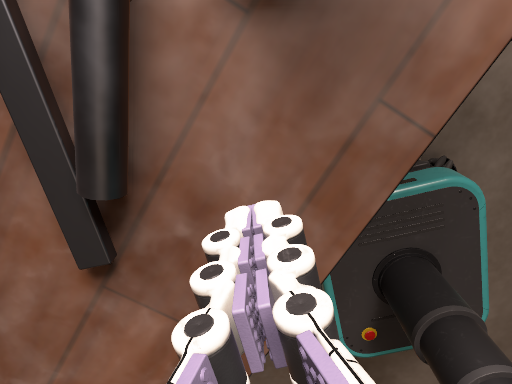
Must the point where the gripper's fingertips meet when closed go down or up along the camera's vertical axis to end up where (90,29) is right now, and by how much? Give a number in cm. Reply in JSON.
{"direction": "up", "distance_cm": 10.9}

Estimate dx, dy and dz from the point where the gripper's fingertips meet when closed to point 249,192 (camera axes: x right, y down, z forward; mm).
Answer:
(-6, -21, 112)

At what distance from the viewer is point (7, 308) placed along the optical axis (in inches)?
11.54

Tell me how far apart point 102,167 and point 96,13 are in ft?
0.282

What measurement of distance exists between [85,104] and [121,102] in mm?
20

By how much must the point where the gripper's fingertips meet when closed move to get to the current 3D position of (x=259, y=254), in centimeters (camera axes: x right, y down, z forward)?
(0.0, -0.1, -3.1)

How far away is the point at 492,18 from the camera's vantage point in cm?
22.3

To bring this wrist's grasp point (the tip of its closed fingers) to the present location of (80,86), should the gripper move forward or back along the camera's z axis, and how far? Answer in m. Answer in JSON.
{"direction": "forward", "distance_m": 0.057}

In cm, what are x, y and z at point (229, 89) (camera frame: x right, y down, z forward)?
(-1.7, -6.7, 23.6)

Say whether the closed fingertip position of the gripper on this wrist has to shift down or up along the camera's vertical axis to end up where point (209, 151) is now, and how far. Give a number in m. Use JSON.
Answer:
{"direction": "up", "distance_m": 0.049}

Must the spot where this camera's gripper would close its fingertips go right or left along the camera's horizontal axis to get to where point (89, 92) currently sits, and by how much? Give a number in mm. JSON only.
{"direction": "left", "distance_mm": 95}

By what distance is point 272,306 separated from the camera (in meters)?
0.097

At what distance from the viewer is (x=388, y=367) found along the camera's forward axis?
1465 millimetres

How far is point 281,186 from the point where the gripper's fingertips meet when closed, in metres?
0.115

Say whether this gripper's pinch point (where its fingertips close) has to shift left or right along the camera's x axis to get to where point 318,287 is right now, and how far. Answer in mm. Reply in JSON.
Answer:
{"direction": "right", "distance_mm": 18}

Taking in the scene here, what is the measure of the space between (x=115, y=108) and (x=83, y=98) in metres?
0.018

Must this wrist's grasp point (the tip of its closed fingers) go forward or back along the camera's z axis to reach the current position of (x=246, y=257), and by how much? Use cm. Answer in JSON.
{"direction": "back", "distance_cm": 3.0}

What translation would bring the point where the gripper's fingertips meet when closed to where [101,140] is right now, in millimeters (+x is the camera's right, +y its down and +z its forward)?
(-93, -52, 67)

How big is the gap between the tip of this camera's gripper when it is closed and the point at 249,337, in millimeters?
55

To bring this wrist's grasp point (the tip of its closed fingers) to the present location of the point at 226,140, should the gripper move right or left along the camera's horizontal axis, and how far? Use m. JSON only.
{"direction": "left", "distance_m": 0.021}
